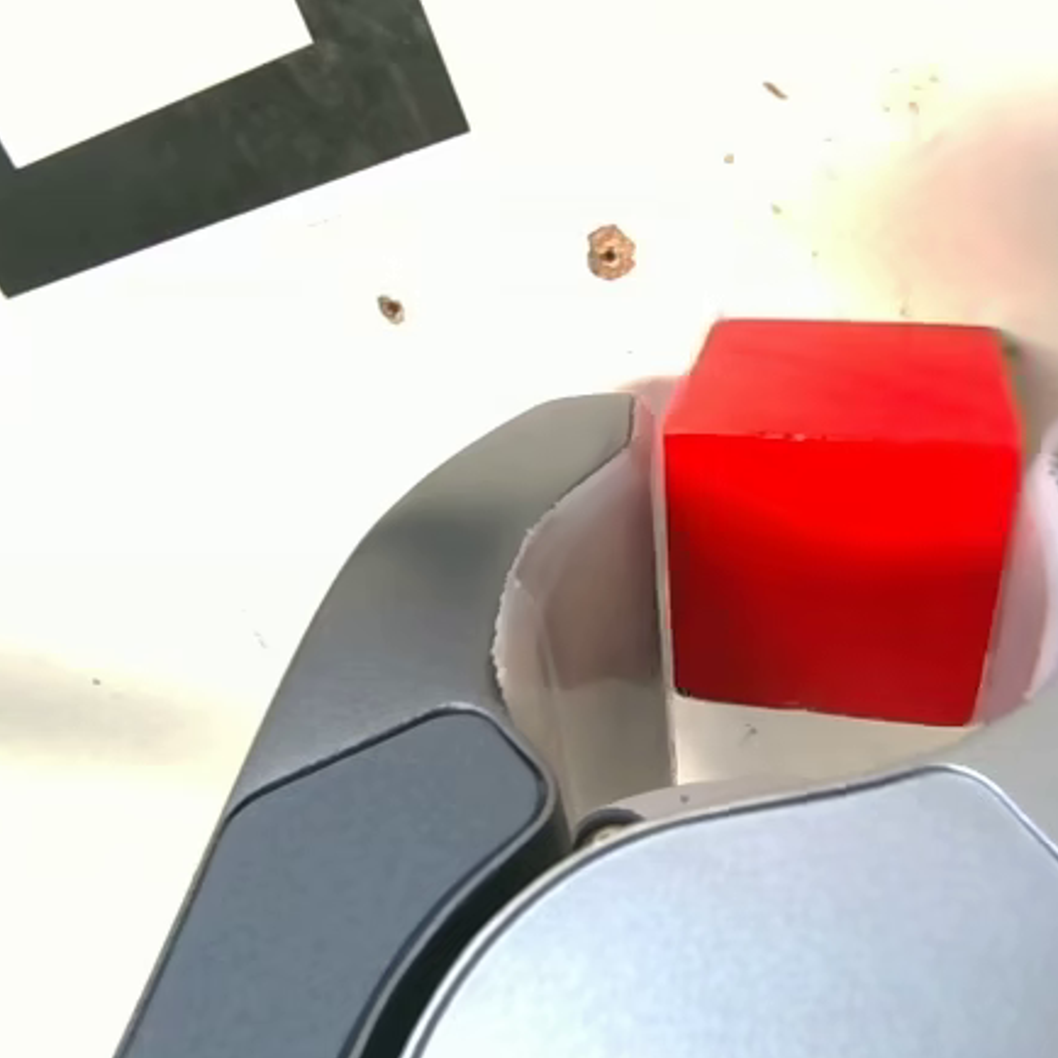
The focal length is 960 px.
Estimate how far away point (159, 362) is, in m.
0.17
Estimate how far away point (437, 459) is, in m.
0.17
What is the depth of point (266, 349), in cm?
16.5
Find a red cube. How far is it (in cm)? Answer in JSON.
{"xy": [837, 454], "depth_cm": 10.6}
